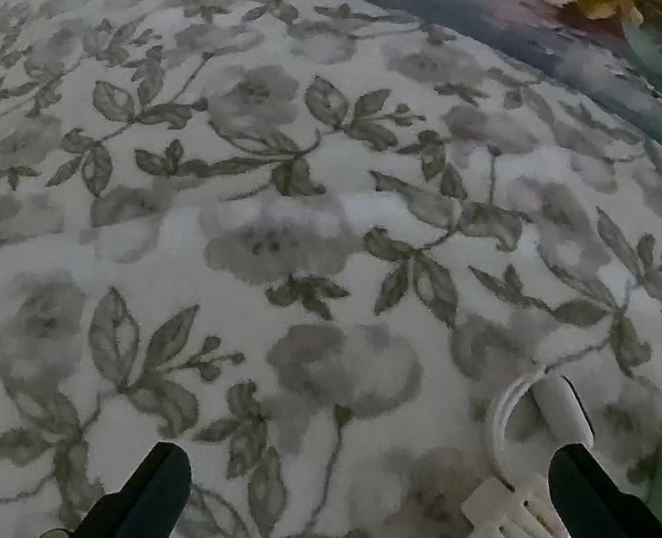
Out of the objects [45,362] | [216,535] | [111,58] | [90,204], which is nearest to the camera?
[216,535]

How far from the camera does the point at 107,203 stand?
22.5cm

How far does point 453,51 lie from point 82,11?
33.6 centimetres

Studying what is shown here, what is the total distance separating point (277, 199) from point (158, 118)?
109mm

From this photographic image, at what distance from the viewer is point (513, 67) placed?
0.315 metres

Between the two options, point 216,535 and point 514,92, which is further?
point 514,92

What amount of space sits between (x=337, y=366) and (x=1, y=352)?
0.176 m

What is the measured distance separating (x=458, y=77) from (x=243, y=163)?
0.563 ft

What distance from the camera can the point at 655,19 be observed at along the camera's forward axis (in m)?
0.236

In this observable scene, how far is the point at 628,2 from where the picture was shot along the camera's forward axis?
239 millimetres

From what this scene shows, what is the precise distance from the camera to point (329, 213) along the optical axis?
0.223 m

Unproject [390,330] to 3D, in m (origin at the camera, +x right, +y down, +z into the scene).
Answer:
(0.028, 0.029, 0.206)

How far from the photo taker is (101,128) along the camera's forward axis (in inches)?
9.89

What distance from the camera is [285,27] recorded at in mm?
309

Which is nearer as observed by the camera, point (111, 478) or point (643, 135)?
point (111, 478)

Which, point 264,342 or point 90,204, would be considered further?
point 90,204

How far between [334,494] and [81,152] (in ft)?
0.795

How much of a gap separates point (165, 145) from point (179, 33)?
0.125 m

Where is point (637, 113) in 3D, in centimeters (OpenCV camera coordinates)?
(25.6, -14.3, 29.9)

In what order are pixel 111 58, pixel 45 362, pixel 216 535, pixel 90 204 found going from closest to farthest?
1. pixel 216 535
2. pixel 45 362
3. pixel 90 204
4. pixel 111 58

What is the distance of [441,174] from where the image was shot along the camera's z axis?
0.825 ft

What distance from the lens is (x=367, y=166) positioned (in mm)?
249

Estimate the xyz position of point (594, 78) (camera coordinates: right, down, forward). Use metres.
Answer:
(0.213, -0.167, 0.300)
